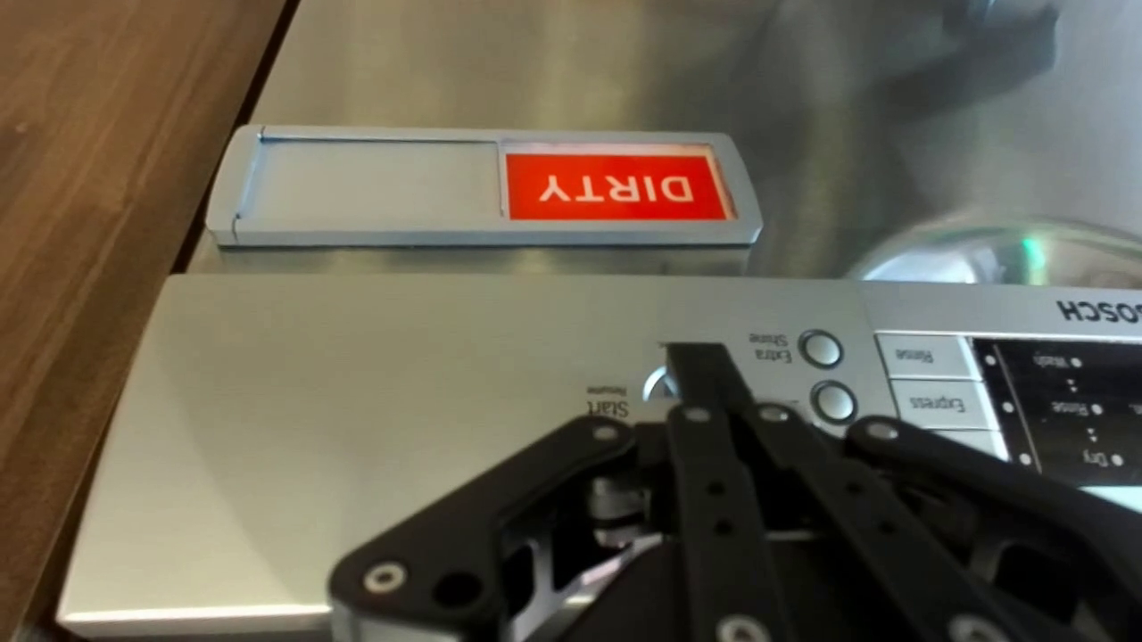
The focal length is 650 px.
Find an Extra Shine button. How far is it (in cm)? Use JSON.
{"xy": [821, 349], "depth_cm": 18.7}
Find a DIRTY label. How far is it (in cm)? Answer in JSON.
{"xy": [619, 188], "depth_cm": 22.8}
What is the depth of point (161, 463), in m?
0.159
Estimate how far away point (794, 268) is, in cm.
22.1
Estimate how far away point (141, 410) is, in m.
0.165
